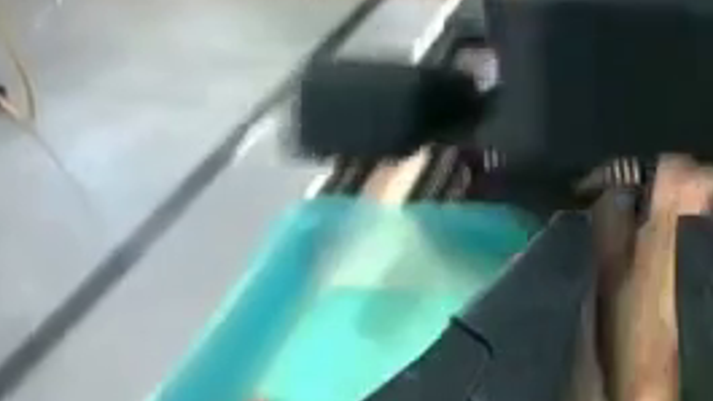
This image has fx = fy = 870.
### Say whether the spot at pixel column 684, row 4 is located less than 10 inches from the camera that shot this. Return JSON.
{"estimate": true}

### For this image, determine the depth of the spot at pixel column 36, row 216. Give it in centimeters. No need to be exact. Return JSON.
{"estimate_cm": 231}

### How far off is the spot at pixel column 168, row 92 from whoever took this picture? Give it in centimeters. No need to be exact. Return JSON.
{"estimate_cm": 267}

